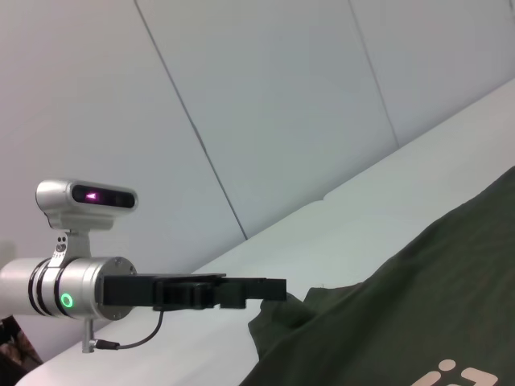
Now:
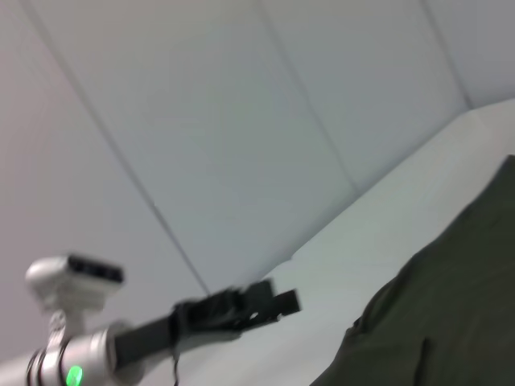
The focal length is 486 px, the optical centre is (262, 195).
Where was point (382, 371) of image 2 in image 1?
[405, 309]
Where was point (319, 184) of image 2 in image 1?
[360, 130]
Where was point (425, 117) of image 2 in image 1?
[480, 75]
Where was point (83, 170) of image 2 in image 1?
[131, 84]
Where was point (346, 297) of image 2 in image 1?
[375, 240]
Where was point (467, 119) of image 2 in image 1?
out of view
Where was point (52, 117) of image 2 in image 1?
[107, 26]
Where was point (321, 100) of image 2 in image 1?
[376, 42]
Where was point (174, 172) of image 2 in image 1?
[218, 98]
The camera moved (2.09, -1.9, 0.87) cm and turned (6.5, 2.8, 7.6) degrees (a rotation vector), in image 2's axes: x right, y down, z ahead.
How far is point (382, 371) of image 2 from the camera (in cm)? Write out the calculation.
Match in image 1: (405, 309)
Lens distortion: small
Corrected for the turn = (405, 309) rotated by (-6.5, -2.8, -7.6) degrees = (401, 348)
Shift in y = 348 - 371 = -23 px
Pixels from centre = 348 - 195 = 153 px
Depth = (focal length * move down - pixels from centre * move ahead) / shift = (486 * (-1.9) - 153 * 0.87) / (-23) = (-923.4 - 133.11) / (-23) = -1056.51 / (-23) = 45.9 cm
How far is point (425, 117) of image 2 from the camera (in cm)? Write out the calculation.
Match in image 1: (480, 75)
Lens distortion: small
Corrected for the turn = (480, 75) rotated by (-6.5, -2.8, -7.6) degrees = (434, 109)
Shift in x = 434 - 425 = 9 px, too small to triangulate
Depth by eye ≈ 112.8 cm
